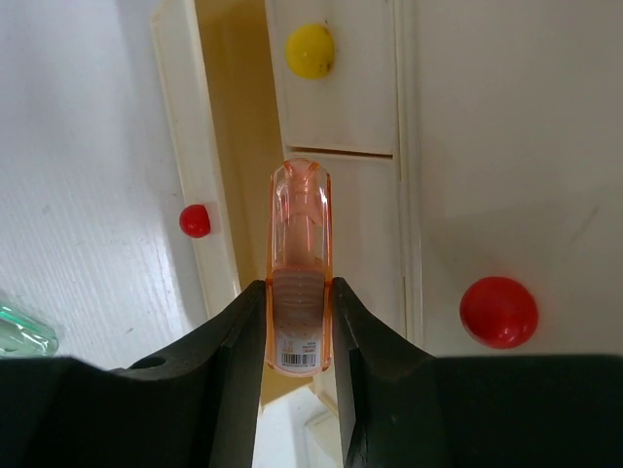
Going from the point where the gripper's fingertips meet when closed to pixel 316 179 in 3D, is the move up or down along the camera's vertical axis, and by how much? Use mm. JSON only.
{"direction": "up", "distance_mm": 39}

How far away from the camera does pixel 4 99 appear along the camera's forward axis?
18.9 cm

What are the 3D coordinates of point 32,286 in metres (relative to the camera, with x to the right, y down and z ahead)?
(-0.157, 0.028, 0.213)

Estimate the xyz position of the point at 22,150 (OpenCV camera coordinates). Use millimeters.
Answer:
(-151, -45, 197)

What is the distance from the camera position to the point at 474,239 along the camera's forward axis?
10.8 centimetres

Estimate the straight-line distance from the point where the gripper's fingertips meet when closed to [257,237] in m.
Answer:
0.06

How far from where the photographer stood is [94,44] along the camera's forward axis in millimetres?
204

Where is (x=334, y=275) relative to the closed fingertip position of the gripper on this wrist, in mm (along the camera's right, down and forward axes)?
(15, -1, 33)

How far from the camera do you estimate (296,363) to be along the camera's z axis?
14.1cm

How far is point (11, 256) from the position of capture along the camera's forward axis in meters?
0.20

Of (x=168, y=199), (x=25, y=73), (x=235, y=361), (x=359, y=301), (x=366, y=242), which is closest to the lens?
(x=235, y=361)

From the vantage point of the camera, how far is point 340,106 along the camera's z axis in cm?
14.4

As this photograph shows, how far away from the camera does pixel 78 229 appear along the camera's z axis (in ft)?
0.72

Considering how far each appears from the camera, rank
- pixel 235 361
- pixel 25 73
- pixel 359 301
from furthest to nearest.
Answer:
pixel 25 73 → pixel 359 301 → pixel 235 361

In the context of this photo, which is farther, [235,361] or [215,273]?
[215,273]

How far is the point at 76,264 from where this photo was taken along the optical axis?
0.22 meters

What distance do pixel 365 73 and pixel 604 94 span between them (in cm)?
7.2

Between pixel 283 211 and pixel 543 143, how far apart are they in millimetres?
79

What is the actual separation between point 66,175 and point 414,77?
0.19m

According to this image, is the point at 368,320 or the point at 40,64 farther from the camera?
the point at 40,64

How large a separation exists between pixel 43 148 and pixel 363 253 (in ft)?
0.58

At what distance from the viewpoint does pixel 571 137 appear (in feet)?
0.26

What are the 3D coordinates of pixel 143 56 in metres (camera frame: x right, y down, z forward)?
(-0.097, -0.103, 0.217)

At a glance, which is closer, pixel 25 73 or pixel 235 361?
pixel 235 361

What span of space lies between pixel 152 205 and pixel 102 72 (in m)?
0.08

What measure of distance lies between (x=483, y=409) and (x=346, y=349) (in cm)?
5.3

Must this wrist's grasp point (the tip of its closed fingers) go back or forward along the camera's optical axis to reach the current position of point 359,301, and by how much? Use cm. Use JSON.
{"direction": "back", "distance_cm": 3.5}
